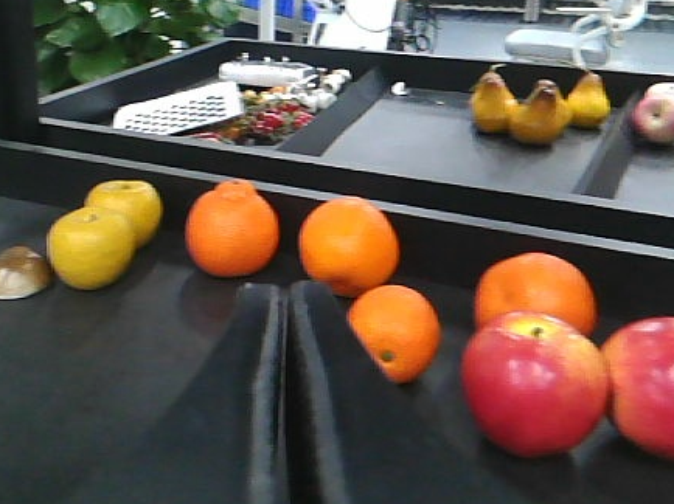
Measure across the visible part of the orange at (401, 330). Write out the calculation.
Actual size ≈ 7.0 cm
Edge pixels: (371, 291), (428, 366)
Apparent size = √((428 − 371)² + (366 − 291)²) = 94 px
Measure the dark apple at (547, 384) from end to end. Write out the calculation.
Actual size ≈ 9.1 cm
Edge pixels: (463, 384), (607, 384)
Apparent size = 607 − 463 = 144 px
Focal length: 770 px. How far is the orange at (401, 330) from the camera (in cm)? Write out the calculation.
Distance from the camera = focal length × actual size / apparent size = 770 × 7.0 / 94 = 57.3 cm
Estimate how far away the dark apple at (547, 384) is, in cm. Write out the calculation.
Distance from the camera = focal length × actual size / apparent size = 770 × 9.1 / 144 = 48.7 cm
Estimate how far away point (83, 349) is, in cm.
64.1
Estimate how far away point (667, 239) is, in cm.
76.8
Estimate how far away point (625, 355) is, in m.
0.515
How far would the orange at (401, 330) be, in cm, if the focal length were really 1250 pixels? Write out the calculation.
Distance from the camera = focal length × actual size / apparent size = 1250 × 7.0 / 94 = 93.1 cm
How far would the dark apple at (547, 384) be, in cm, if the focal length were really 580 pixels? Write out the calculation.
Distance from the camera = focal length × actual size / apparent size = 580 × 9.1 / 144 = 36.7 cm
